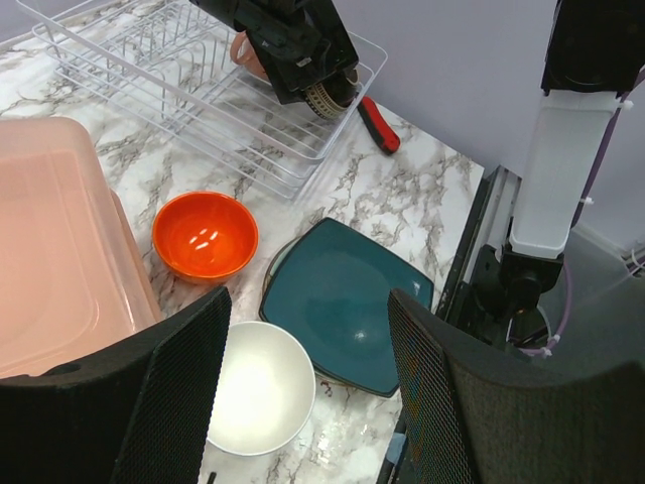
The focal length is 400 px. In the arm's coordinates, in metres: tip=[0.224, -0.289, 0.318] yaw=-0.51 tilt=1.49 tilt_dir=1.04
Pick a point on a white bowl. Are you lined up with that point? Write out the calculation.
White bowl: pixel (265, 393)
Spot straight below the gripper: (236, 431)
Offset right in the picture: about 0.026 m
Offset up in the picture: about 0.038 m
Picture right, in the arm's axes = (cos(yaw), sin(yaw)) = (cos(-0.51), sin(-0.51)) = (0.873, -0.488)
Picture up, in the arm's axes = (-sin(yaw), cos(yaw)) = (0.488, 0.873)
Move = offset right * picture right + offset up * picture up = 0.026 * (0.873, -0.488) + 0.038 * (0.488, 0.873) = (0.041, 0.020) m
Target = tip + move = (0.224, -0.289) + (0.041, 0.020) = (0.265, -0.269) m
Distance to move = sqrt(0.041^2 + 0.020^2) = 0.046 m
Lined up (within 0.02 m)? 0.046 >= 0.02, so no
